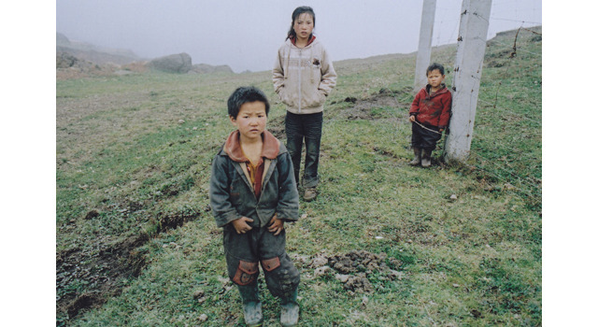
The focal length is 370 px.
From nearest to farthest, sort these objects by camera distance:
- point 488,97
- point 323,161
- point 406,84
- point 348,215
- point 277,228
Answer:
point 277,228, point 348,215, point 323,161, point 488,97, point 406,84

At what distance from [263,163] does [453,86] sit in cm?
332

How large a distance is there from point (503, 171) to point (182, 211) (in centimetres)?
396

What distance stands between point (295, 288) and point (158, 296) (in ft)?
4.08

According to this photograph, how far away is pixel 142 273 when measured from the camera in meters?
3.37

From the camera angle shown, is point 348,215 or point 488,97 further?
point 488,97

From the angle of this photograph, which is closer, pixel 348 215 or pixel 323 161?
pixel 348 215

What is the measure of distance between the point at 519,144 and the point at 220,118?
6436mm

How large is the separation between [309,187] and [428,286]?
75.8 inches

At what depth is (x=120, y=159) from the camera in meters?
6.96

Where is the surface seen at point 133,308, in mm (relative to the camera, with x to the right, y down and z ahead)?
(-1323, 1159, 2928)

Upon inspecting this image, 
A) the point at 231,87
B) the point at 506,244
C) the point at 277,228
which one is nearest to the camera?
the point at 277,228

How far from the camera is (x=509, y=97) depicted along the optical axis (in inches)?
272

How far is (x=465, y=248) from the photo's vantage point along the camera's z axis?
328cm

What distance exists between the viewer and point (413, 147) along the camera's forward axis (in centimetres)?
510

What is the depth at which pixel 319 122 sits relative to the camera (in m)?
4.27

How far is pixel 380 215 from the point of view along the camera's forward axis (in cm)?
387

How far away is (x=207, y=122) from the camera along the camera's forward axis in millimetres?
8734

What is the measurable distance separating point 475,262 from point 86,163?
22.1 feet

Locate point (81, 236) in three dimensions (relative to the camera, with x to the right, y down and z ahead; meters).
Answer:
(-2.55, 0.86, 4.31)

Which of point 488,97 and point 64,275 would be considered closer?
point 64,275

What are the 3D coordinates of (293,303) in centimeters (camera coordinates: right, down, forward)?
(-4, 100, 263)

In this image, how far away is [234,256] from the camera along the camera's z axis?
247 centimetres
